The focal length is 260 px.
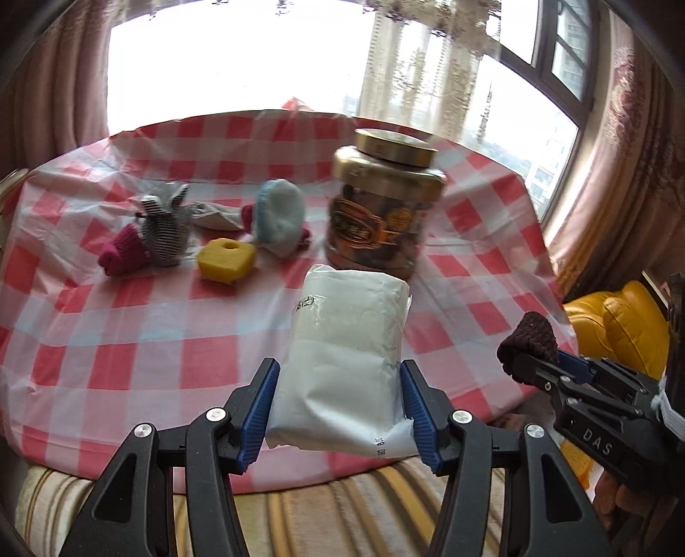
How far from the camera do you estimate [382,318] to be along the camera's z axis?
0.113 metres

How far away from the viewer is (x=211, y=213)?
33.1cm

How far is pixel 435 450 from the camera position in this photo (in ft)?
0.213

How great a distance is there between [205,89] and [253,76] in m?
0.117

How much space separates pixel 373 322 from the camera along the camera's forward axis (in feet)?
0.363

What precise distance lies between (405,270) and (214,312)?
0.768 feet

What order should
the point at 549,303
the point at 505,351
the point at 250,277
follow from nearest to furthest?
1. the point at 505,351
2. the point at 250,277
3. the point at 549,303

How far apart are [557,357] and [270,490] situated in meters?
0.232

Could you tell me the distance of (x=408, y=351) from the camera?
257mm

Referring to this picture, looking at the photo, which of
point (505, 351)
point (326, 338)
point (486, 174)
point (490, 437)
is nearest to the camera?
point (490, 437)

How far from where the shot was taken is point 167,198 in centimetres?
27.0

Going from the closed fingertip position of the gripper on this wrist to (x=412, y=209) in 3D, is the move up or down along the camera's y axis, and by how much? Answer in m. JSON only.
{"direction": "up", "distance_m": 0.127}

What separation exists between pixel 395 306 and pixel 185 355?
0.659ft

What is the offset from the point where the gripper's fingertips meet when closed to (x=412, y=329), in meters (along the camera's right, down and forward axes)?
(0.083, 0.002, 0.149)

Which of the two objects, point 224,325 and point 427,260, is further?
point 427,260

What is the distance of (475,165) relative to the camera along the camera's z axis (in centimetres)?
45.0

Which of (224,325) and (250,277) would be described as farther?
(250,277)

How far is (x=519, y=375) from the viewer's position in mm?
156

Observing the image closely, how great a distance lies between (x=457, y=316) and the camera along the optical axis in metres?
0.305

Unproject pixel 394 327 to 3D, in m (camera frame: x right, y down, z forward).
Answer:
(0.025, 0.014, 0.114)

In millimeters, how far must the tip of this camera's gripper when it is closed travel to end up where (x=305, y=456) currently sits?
97

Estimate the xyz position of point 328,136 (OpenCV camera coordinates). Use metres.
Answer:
(-0.022, -0.361, 0.520)

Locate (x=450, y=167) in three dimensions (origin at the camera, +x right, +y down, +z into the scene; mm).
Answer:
(247, -282, 494)

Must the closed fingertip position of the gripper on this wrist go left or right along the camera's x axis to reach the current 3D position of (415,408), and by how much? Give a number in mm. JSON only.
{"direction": "right", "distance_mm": 28}

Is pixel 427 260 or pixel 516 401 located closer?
pixel 516 401

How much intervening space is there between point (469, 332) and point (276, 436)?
0.272m

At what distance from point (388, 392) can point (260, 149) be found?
0.563m
